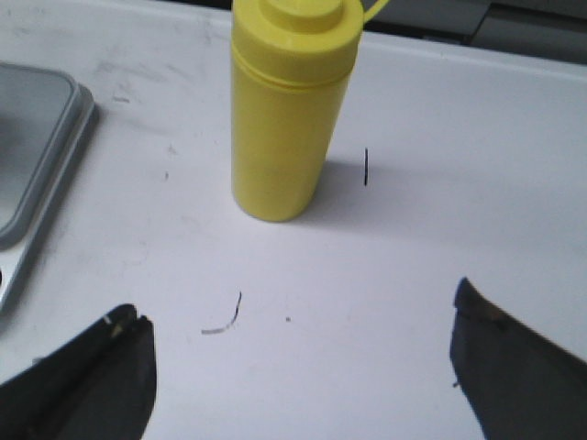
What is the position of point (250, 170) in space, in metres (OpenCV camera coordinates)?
(-0.025, -0.025, 0.287)

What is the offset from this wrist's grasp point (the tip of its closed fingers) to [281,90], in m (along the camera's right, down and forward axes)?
(-0.008, -0.088, 0.097)

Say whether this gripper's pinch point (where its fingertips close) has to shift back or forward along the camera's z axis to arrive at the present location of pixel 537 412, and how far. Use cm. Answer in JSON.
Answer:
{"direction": "back", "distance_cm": 3.9}

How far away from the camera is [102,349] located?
0.090 m

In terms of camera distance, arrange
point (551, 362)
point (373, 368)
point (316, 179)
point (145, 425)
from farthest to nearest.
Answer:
point (316, 179)
point (373, 368)
point (145, 425)
point (551, 362)

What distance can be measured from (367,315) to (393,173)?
4.92 inches

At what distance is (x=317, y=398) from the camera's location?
0.282 meters

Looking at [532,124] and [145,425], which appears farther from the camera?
[532,124]

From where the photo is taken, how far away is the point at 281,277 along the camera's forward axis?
318mm

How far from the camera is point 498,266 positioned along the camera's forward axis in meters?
0.343

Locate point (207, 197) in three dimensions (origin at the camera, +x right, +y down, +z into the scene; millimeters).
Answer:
(-63, -9, 342)

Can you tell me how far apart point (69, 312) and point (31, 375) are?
232 millimetres

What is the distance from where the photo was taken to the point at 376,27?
1.511 feet

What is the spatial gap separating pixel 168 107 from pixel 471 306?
328mm

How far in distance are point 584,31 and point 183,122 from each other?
0.397 metres

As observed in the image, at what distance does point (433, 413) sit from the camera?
285 mm

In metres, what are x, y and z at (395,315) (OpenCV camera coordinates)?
(0.073, 0.074, 0.314)

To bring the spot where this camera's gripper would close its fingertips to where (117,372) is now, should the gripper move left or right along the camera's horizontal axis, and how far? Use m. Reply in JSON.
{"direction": "left", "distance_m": 0.039}

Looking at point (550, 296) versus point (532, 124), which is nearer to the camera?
point (550, 296)

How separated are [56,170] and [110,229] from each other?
5.4 cm

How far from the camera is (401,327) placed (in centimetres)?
31.0

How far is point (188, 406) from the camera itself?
10.68 inches

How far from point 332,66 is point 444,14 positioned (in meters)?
0.298

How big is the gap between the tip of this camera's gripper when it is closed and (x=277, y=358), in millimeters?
186

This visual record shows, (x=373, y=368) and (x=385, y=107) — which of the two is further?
(x=385, y=107)

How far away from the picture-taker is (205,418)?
0.269 metres

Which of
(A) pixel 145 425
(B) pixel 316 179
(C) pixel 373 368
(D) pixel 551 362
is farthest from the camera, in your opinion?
(B) pixel 316 179
